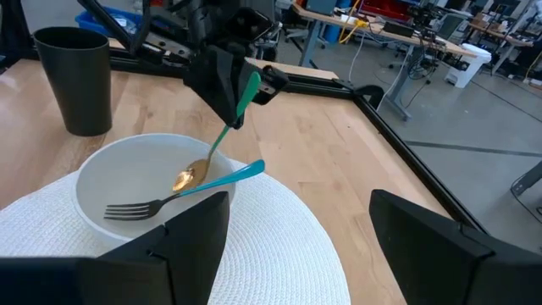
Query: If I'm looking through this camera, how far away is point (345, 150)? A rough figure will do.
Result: Depth: 52 centimeters.
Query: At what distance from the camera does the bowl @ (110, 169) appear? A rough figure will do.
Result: 29 centimeters or so.
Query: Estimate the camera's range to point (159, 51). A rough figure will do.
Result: Roughly 28 centimeters from the viewpoint.
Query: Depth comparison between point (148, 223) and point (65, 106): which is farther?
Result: The farther one is point (65, 106).
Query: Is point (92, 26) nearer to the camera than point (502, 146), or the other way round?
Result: point (92, 26)
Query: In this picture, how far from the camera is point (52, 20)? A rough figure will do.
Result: I'd say 246 centimeters.
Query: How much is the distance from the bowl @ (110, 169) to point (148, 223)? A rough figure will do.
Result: Approximately 7 centimeters.
